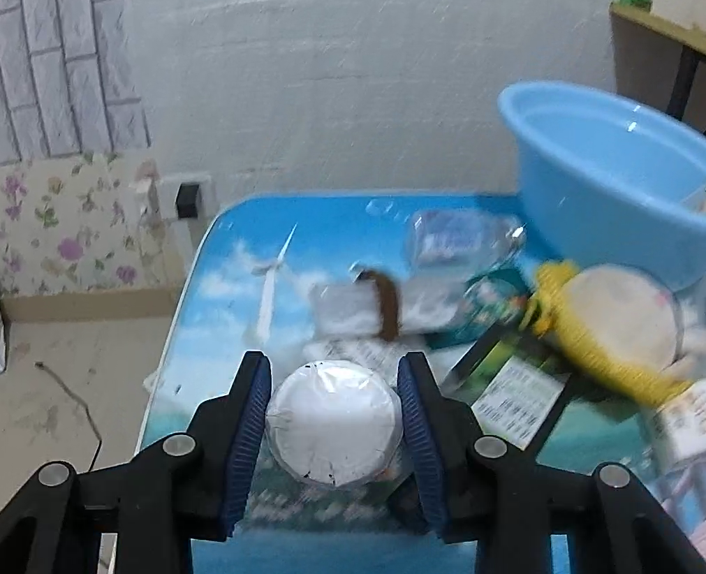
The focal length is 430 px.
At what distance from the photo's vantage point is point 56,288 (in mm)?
864

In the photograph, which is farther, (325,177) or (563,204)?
(325,177)

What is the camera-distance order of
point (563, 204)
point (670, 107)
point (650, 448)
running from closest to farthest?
point (650, 448) → point (563, 204) → point (670, 107)

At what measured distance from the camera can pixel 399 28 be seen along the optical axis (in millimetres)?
609

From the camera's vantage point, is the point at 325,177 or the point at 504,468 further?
the point at 325,177

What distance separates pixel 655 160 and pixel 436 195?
0.799 ft

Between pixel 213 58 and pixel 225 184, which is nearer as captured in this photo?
pixel 213 58

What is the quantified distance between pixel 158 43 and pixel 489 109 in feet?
1.982

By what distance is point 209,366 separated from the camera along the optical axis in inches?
8.96

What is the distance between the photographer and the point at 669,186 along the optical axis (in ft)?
1.112

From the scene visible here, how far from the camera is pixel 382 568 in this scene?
152 mm

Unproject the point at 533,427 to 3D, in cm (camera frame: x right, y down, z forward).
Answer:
(8.3, 6.5, 17.7)

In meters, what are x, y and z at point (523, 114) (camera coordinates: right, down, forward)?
(0.152, -0.148, 0.334)

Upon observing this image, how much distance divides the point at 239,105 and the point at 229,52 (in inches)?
3.86

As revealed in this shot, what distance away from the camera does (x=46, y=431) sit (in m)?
0.706

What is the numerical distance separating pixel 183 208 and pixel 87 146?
0.228 meters

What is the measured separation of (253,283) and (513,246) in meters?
0.179

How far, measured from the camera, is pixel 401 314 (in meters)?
0.210

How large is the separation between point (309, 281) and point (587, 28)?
77.3 centimetres

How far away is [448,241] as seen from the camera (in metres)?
0.273

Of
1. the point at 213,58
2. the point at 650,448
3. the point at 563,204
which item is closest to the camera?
the point at 650,448

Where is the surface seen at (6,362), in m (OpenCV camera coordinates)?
(-0.860, 0.212, 0.804)

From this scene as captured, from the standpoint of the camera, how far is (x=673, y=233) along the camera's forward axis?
210 mm
